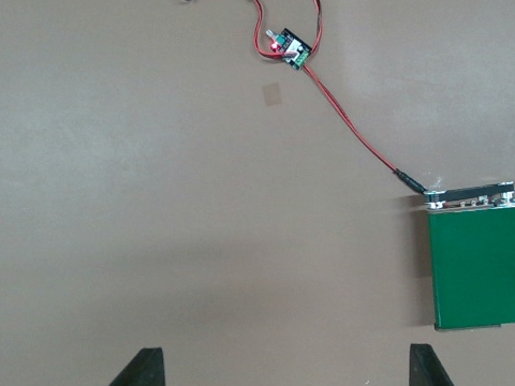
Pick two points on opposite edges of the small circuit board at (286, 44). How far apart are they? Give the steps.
Real span ~ 6.6 cm
Edge pixels: (268, 30), (306, 60)
Span in the image = sqrt((306 - 268)**2 + (60 - 30)**2) = 48 px
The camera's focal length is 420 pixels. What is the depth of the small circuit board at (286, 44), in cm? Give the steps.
Distance from the camera = focal length * real span / span in the image = 420 * 6.6 / 48 = 57.8 cm
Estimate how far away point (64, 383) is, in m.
0.626
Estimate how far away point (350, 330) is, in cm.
60.2
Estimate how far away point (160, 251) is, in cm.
60.2
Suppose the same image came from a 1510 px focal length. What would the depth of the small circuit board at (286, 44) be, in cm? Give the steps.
Distance from the camera = focal length * real span / span in the image = 1510 * 6.6 / 48 = 207.6 cm
